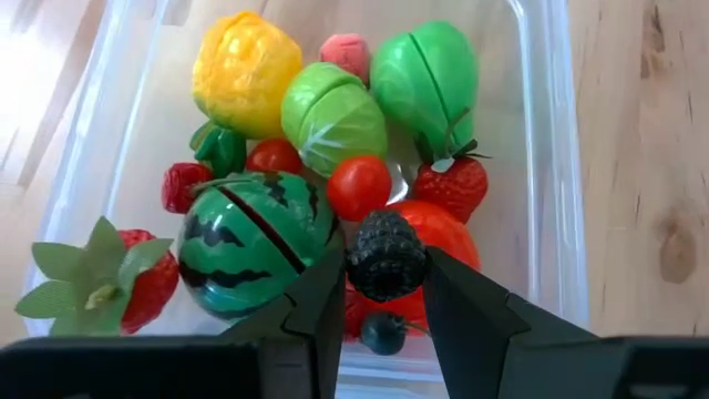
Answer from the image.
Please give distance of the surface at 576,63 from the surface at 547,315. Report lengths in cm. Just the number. 18.9
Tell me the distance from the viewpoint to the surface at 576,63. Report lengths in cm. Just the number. 20.0
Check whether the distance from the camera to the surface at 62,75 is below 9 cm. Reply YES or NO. NO
